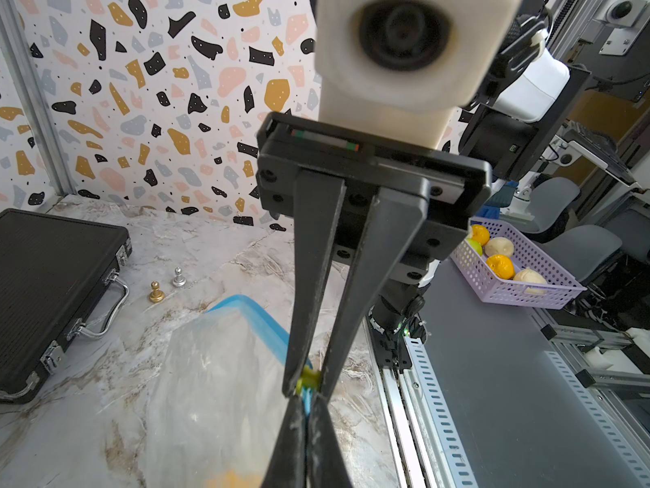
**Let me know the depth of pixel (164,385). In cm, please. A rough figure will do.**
39 centimetres.

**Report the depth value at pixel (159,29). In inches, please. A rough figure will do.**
21 inches.

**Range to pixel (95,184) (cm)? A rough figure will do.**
67 centimetres.

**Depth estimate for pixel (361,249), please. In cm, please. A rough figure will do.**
10 centimetres.

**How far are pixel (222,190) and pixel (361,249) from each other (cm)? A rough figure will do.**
69 centimetres.

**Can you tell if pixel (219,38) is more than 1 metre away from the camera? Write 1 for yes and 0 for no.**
0

